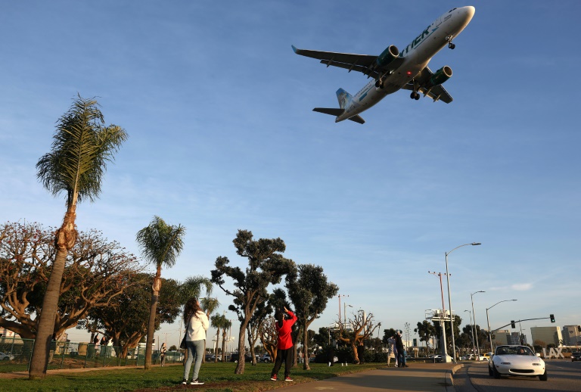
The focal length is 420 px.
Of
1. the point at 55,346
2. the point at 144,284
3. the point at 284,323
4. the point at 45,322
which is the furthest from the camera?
the point at 144,284

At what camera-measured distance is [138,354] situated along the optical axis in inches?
1451

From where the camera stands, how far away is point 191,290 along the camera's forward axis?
46.8 meters

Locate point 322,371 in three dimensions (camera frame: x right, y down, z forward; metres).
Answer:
(1.27, 6.93, 16.41)

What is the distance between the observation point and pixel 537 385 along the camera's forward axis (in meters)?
13.0

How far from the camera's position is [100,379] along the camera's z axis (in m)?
13.5

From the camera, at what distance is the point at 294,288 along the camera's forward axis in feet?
88.1

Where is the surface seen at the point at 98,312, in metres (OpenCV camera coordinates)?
(-20.43, 12.45, 44.34)

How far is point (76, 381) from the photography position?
41.1 ft

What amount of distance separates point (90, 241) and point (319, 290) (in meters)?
16.9

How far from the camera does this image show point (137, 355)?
35.1m

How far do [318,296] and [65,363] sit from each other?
623 inches

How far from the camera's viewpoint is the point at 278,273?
81.5 ft

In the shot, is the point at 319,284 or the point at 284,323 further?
the point at 319,284

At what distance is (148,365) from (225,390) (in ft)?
63.0

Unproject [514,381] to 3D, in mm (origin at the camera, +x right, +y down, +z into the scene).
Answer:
(8125, 6723, 15133)

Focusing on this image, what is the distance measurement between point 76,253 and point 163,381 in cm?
2220

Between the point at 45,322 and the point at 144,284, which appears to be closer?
the point at 45,322

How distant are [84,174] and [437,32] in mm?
19455

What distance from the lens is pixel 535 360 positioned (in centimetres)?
1484

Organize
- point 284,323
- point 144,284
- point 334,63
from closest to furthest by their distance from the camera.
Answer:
point 284,323, point 334,63, point 144,284

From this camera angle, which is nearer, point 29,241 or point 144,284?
point 29,241

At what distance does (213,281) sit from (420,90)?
64.3ft
